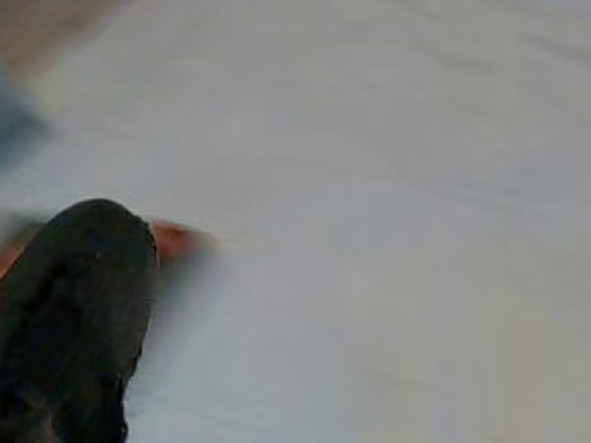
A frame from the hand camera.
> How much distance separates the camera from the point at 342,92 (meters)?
I'd estimate 0.500m.
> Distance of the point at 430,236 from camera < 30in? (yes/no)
Yes
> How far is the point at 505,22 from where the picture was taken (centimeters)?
About 53.7cm from the camera.
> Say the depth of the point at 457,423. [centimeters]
26.6cm from the camera.
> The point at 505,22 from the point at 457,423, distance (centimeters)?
37.9cm or so.
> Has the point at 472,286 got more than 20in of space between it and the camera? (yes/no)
No
